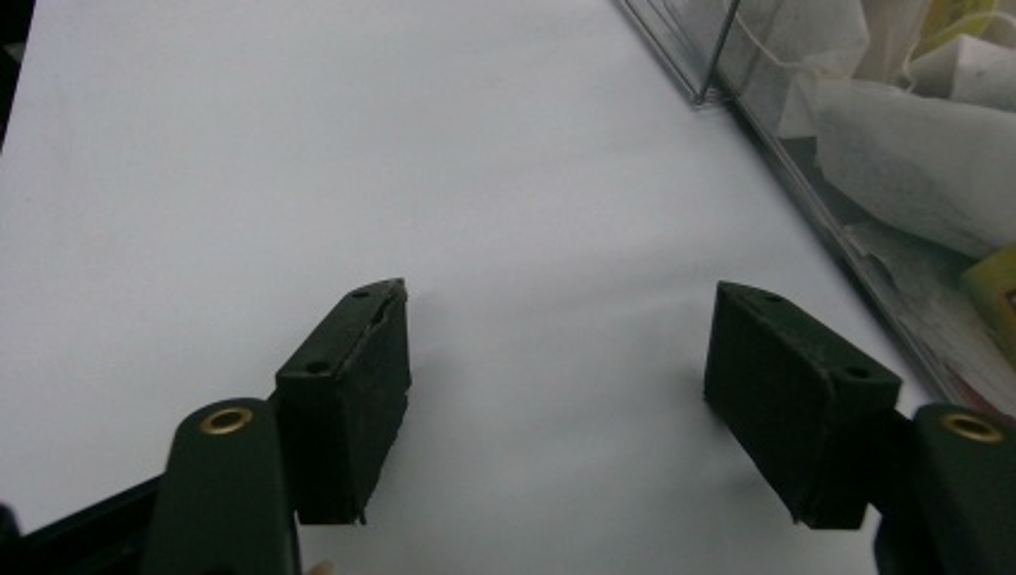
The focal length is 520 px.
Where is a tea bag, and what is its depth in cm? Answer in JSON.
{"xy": [916, 152], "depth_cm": 9.4}
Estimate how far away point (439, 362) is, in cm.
10.0
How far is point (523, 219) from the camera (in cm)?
13.2
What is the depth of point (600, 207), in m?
0.13
